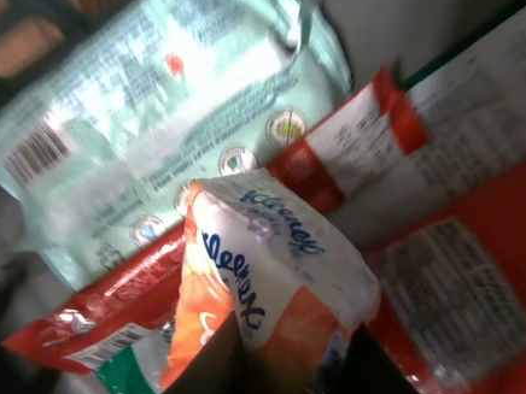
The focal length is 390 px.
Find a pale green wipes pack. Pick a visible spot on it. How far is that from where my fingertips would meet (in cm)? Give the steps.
Where the fingertips would meet: pixel (282, 330), depth: about 9.5 cm
Pale green wipes pack: pixel (206, 77), depth: about 12.4 cm
Ahead = object depth - fingertip depth = 12.4 - 9.5 = 2.9 cm
Right of the fingertips: about -2.4 cm
Down from the fingertips: about -7.0 cm
Straight-line distance = sqrt(ahead^2 + right^2 + down^2) = sqrt(2.9^2 + (-2.4)^2 + (-7.0)^2) = 7.9 cm
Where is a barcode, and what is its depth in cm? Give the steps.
Location: (40, 151)
Opposite edges: (24, 136), (50, 169)
Span in pixels = sqrt((50 - 24)^2 + (169 - 136)^2) = 42 px
Physical span: about 1.4 cm
Distance = focal length * physical span / span in pixels = 390 * 1.4 / 42 = 13.0 cm
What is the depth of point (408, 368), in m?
0.11
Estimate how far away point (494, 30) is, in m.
0.13
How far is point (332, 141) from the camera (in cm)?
11.7
